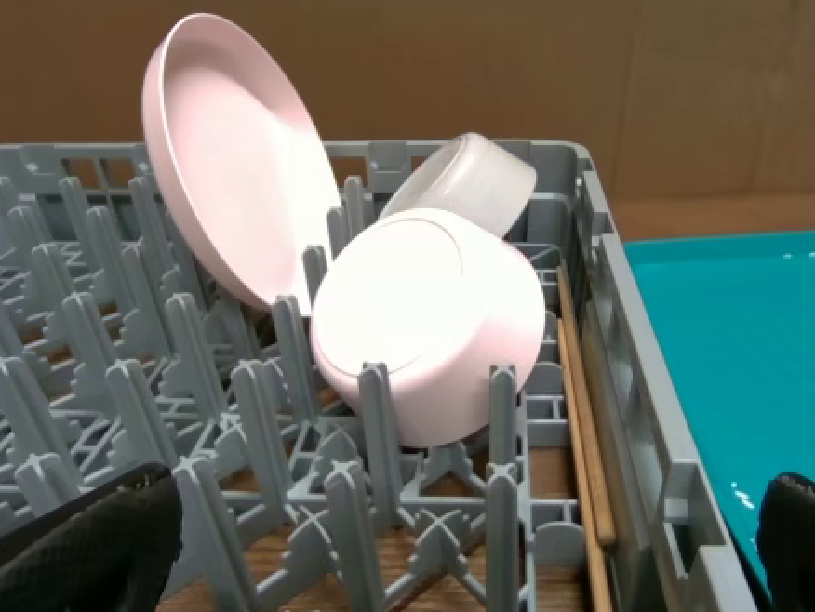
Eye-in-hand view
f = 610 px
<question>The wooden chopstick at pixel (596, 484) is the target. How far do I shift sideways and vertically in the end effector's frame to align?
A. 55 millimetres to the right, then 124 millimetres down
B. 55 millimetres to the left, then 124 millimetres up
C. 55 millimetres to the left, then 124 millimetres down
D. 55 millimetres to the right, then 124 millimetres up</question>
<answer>A.</answer>
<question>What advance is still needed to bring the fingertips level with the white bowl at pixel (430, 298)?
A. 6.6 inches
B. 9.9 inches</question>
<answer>A.</answer>
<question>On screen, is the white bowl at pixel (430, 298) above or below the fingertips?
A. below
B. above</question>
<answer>B.</answer>
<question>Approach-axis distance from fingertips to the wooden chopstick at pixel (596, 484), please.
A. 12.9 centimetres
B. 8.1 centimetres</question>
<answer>A.</answer>
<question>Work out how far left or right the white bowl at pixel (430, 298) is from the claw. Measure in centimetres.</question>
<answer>1.8 centimetres to the left</answer>
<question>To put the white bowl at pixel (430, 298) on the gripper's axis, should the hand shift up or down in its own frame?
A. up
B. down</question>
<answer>B.</answer>
